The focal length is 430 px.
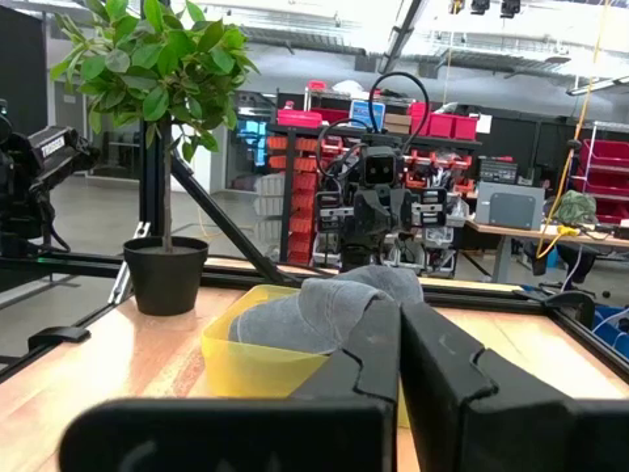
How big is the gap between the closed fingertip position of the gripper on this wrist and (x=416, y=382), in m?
0.03

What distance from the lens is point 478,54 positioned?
13.725ft

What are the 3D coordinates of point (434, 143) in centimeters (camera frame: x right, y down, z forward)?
(58.6, -44.8, 199.6)

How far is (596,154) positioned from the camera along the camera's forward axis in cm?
332.3

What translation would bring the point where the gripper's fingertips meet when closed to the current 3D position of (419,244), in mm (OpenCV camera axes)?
(531, 25, 2036)

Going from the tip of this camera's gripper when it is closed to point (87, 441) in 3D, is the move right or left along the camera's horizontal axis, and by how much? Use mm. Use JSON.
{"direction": "left", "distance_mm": 41}

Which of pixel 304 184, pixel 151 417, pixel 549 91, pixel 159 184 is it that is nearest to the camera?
pixel 151 417

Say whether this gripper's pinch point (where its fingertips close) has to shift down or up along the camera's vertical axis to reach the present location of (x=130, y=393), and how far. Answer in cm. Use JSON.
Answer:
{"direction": "down", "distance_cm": 13.8}

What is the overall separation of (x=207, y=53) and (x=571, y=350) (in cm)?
62.6

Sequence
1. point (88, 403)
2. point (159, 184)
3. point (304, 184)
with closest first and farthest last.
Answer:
1. point (88, 403)
2. point (159, 184)
3. point (304, 184)

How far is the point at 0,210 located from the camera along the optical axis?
741 mm

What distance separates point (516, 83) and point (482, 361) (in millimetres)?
4999

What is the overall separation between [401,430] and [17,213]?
70.9 centimetres

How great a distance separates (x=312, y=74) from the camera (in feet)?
15.15

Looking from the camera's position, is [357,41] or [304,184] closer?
[304,184]

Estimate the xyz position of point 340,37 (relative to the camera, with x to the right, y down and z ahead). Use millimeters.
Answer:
(277, -2056, 4348)

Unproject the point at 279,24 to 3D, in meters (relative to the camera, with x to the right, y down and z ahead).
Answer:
(-0.344, -2.190, 4.403)

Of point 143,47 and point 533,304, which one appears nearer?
point 143,47

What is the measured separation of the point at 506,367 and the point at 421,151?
212.7 cm

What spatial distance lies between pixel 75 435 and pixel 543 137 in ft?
13.16

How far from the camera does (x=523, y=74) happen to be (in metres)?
4.25

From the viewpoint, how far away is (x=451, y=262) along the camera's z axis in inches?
85.87

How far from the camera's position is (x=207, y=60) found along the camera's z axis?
49.7 cm

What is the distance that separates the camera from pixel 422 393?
77 mm

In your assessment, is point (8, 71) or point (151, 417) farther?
point (8, 71)

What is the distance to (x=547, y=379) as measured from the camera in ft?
1.62

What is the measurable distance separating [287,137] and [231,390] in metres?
2.08
